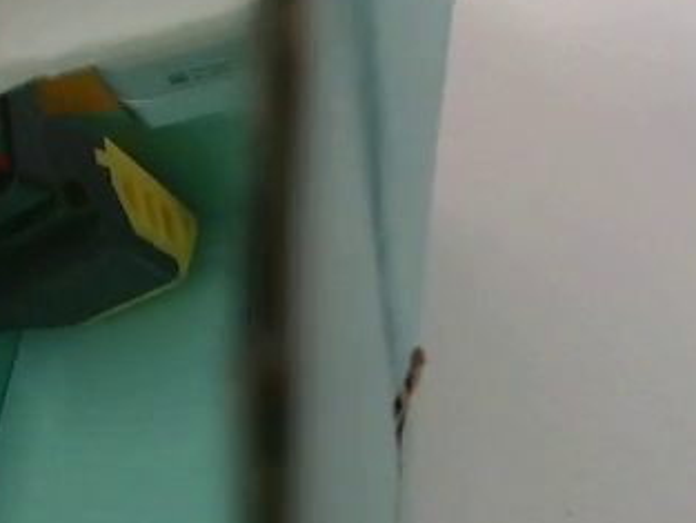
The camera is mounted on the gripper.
How far is pixel (x=679, y=515) from me, looking through this camera (cm)? No need to be exact. Format: JSON
=> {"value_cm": 20}
How far is pixel (x=474, y=352) from me, looking through this camera (cm)? No need to be exact. Format: JSON
=> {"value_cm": 22}
How far is pixel (x=203, y=428) from me, looking through this camera (cm)? No need to be exact. Format: JSON
=> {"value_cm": 21}
How far is pixel (x=78, y=274) from me, looking through this camera (cm)? No need to be exact. Format: JSON
=> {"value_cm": 18}
How far is pixel (x=428, y=497) from me, looking through this camera (cm)? No need to be exact. Format: JSON
=> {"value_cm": 20}
